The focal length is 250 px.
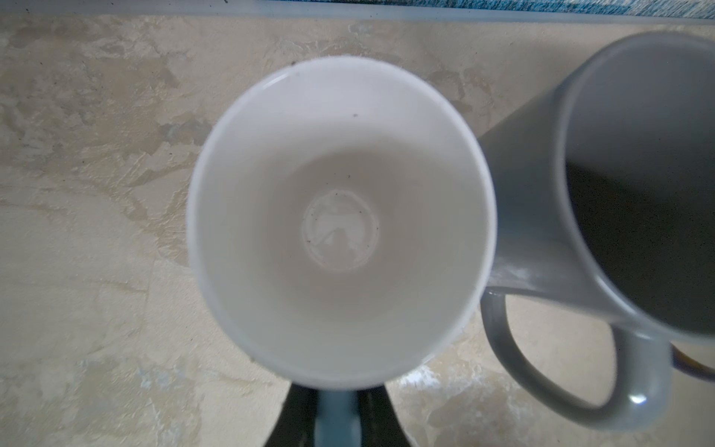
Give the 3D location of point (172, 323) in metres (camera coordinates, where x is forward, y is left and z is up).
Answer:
(0.158, 0.108, -0.064)

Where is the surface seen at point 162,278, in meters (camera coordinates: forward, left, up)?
(0.161, 0.116, -0.038)

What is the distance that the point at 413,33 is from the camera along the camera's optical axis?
19.4 cm

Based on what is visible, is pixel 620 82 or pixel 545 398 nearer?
pixel 620 82

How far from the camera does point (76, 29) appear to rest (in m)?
0.175

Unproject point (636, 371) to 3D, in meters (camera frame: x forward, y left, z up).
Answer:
(0.073, -0.086, -0.042)

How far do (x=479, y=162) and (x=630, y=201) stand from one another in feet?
0.307

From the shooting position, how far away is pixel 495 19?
206mm

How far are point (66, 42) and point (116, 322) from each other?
18.3 cm

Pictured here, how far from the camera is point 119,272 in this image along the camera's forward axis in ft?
0.523

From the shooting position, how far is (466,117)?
0.189 metres

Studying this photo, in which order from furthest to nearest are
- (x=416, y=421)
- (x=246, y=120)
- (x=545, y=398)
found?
1. (x=416, y=421)
2. (x=545, y=398)
3. (x=246, y=120)

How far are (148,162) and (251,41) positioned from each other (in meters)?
0.108

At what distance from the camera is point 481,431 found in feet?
0.542

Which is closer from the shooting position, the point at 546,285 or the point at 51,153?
the point at 546,285

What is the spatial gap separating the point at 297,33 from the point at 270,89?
15.5 centimetres

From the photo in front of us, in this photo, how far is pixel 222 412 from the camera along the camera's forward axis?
15.5cm

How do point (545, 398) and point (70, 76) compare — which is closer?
point (545, 398)

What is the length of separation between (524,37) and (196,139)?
262mm

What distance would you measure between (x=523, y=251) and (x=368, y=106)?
0.064 meters

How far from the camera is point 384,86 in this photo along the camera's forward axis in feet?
0.228

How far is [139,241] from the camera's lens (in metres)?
0.162

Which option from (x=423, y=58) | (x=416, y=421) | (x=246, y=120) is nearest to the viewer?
(x=246, y=120)
